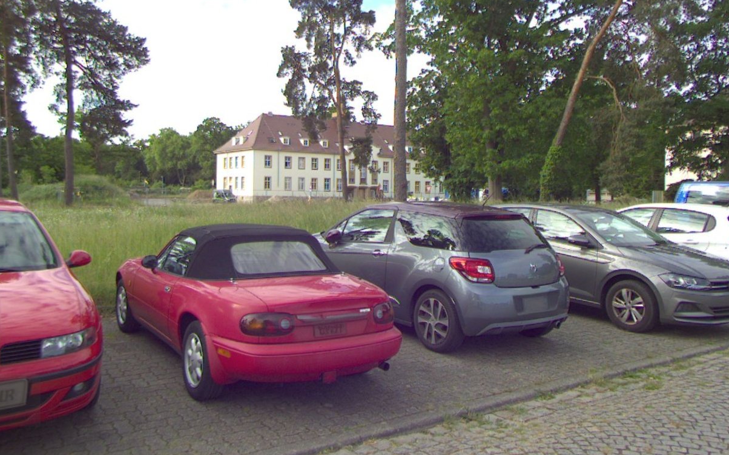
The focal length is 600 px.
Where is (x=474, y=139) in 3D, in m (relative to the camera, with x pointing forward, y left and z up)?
(45.55, -8.20, 6.42)

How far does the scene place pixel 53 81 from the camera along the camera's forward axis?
3948 centimetres

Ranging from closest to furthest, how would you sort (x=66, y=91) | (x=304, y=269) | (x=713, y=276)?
(x=304, y=269) < (x=713, y=276) < (x=66, y=91)

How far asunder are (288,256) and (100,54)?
153ft

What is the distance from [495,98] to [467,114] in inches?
162

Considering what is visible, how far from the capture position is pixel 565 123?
43.4 m

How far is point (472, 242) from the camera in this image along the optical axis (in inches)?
237

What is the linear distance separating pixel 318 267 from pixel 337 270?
0.68 ft

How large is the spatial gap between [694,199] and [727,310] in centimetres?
348

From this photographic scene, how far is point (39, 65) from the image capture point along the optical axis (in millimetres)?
38958

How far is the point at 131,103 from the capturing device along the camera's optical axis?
4640 cm

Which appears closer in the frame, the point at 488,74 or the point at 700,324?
the point at 700,324

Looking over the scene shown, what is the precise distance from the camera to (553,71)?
49.7m

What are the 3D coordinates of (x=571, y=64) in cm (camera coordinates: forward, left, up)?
(4683, -1581, 1210)

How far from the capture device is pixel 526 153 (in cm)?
4471

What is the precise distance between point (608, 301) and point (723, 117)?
1839 inches

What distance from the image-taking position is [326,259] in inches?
209

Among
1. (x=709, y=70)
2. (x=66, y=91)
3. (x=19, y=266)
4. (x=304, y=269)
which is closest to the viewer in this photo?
(x=19, y=266)

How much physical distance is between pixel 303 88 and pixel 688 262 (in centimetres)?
5203

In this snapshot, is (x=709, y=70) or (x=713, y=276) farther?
(x=709, y=70)

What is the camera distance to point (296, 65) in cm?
5514

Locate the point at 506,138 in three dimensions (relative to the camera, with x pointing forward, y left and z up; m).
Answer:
(46.25, -10.70, 6.60)

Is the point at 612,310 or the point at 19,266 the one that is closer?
the point at 19,266
